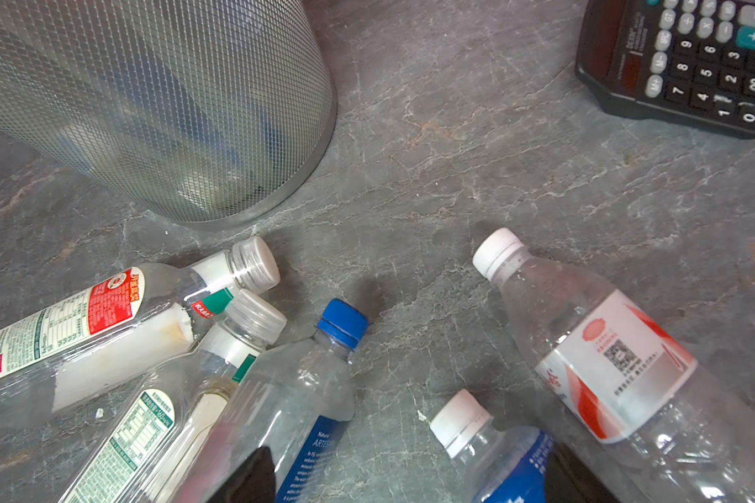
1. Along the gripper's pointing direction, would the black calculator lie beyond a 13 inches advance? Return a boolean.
false
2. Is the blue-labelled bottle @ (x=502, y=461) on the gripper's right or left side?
right
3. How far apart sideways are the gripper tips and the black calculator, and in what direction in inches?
right: 8.4 inches
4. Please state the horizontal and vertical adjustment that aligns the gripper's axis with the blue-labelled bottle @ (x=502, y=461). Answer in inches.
right: 2.0 inches / down: 3.3 inches
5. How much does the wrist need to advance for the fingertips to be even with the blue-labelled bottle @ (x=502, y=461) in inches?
2.4 inches
